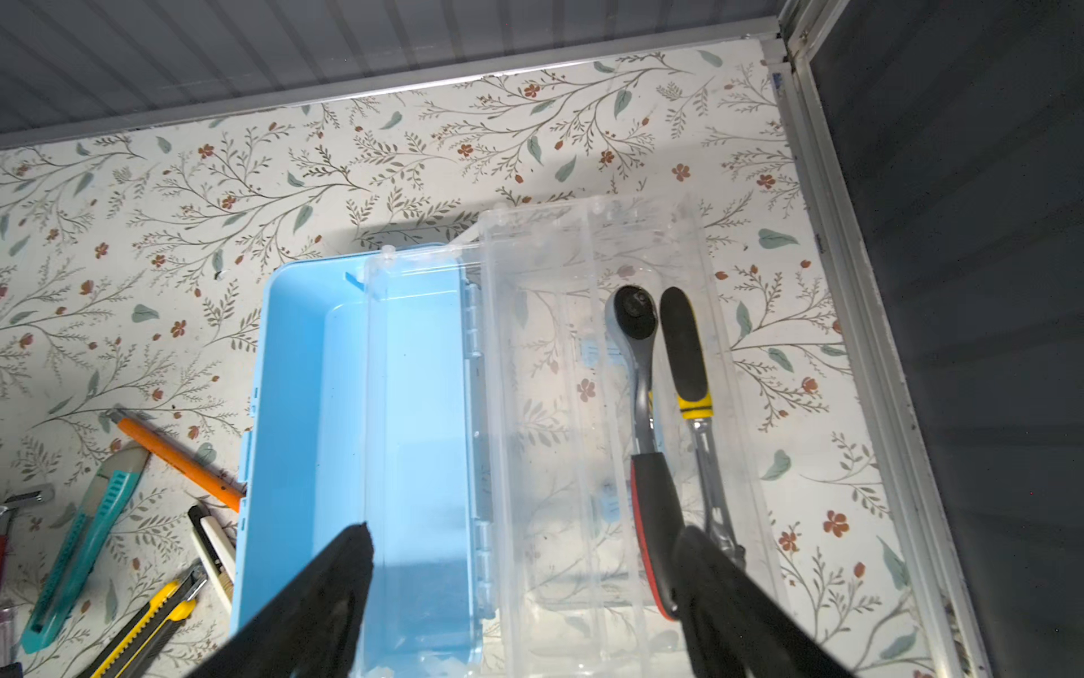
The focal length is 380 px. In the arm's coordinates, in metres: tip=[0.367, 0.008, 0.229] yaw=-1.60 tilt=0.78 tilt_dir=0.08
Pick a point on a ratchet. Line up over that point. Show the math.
Ratchet: pixel (645, 399)
Where the gripper would land: (547, 489)
Offset right in the picture ~ 0.055 m
Offset up in the picture ~ 0.047 m
Picture right, in the arm's axes = (cos(yaw), sin(yaw)) = (cos(-1.60), sin(-1.60)) = (-0.029, -1.000)
Picture up, in the arm's axes = (-sin(yaw), cos(yaw)) = (1.000, -0.029)
Move = offset right * picture right + offset up * picture up = 0.055 * (-0.029, -1.000) + 0.047 * (1.000, -0.029) = (0.045, -0.056) m
Target = tip + move = (0.367, 0.008) + (0.045, -0.056) = (0.412, -0.048) m
Distance to move = sqrt(0.045**2 + (-0.056)**2) = 0.072 m
Lined up already (within 0.02 m)? 0.072 >= 0.02, so no
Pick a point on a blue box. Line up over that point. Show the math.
Blue box: pixel (306, 411)
Where the gripper would land: (547, 489)
Offset right in the picture ~ -0.195 m
Offset up in the picture ~ 0.056 m
Picture right, in the arm's axes = (cos(yaw), sin(yaw)) = (cos(-1.60), sin(-1.60)) = (-0.029, -1.000)
Picture up, in the arm's axes = (-sin(yaw), cos(yaw)) = (1.000, -0.029)
Move = offset right * picture right + offset up * picture up = -0.195 * (-0.029, -1.000) + 0.056 * (1.000, -0.029) = (0.062, 0.193) m
Target = tip + move = (0.367, 0.008) + (0.062, 0.193) = (0.429, 0.201) m
Distance to move = sqrt(0.062**2 + 0.193**2) = 0.203 m
Lined up already (within 0.02 m)? 0.203 >= 0.02, so no
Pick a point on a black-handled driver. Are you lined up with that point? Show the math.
Black-handled driver: pixel (681, 346)
Where the gripper would land: (547, 489)
Offset right in the picture ~ 0.076 m
Offset up in the picture ~ 0.072 m
Picture right, in the arm's axes = (cos(yaw), sin(yaw)) = (cos(-1.60), sin(-1.60)) = (-0.029, -1.000)
Picture up, in the arm's axes = (-sin(yaw), cos(yaw)) = (1.000, -0.029)
Move = offset right * picture right + offset up * picture up = 0.076 * (-0.029, -1.000) + 0.072 * (1.000, -0.029) = (0.070, -0.078) m
Target = tip + move = (0.367, 0.008) + (0.070, -0.078) = (0.437, -0.070) m
Distance to move = sqrt(0.070**2 + (-0.078)**2) = 0.105 m
Lined up (within 0.02 m)? 0.105 >= 0.02, so no
